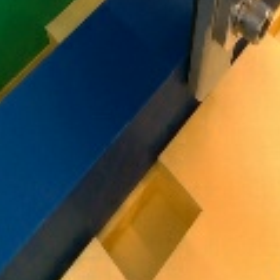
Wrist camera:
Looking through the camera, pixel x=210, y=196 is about 14.0 centimeters away.
